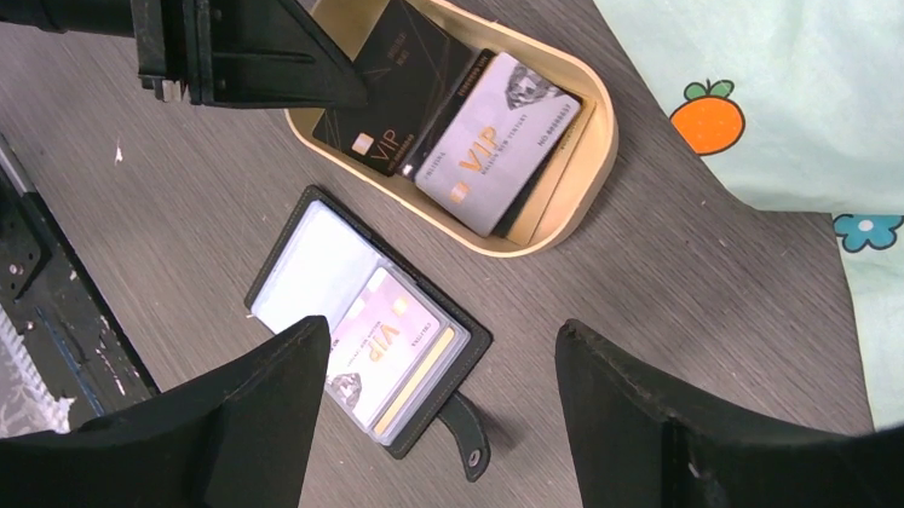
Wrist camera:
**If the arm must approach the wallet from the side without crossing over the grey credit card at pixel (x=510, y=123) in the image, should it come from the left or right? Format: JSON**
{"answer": "left"}

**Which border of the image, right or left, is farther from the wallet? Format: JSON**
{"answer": "right"}

